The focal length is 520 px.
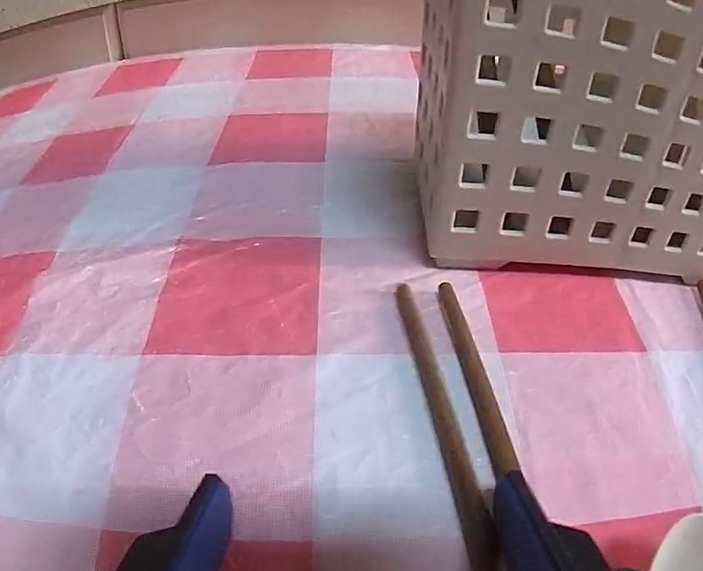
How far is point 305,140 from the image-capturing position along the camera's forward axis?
0.255 m

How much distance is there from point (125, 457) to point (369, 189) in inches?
5.72

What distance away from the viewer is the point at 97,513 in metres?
0.116

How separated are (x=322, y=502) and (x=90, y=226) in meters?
0.157

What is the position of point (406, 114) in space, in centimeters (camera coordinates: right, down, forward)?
(3.0, -9.6, 28.0)

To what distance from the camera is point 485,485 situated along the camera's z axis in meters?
0.124

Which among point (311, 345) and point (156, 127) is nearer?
point (311, 345)

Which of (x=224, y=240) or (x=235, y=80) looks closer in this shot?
(x=224, y=240)

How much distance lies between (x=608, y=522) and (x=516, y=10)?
0.138 m

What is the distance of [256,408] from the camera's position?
0.465 feet

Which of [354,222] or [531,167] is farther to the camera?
[354,222]

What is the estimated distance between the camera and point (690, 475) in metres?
0.124

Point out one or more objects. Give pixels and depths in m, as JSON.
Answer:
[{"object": "white spoon", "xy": [700, 560], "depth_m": 0.085}, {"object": "perforated beige utensil basket", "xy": [602, 79], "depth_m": 0.133}]

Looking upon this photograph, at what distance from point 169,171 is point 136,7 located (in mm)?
205

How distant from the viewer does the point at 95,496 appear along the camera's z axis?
11.9 centimetres

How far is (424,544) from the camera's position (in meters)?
0.113

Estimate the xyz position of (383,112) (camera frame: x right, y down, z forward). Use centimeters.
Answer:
(1.7, -9.7, 28.1)

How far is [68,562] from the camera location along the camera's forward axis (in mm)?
105
